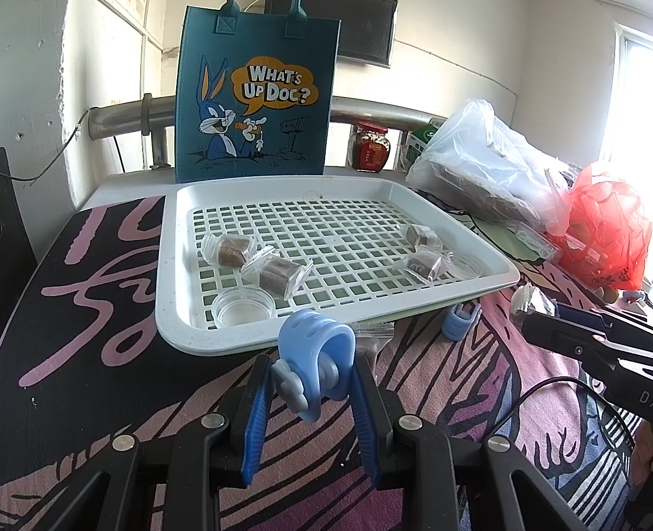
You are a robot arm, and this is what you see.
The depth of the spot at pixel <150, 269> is 23.5 centimetres.
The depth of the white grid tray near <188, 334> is 14.2 centimetres.
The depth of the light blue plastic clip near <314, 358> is 9.6 centimetres.
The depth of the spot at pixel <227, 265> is 22.9 centimetres.
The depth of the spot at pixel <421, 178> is 51.3 centimetres.
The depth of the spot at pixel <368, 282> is 24.7 centimetres.
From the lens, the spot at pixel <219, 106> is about 40.7 centimetres away.
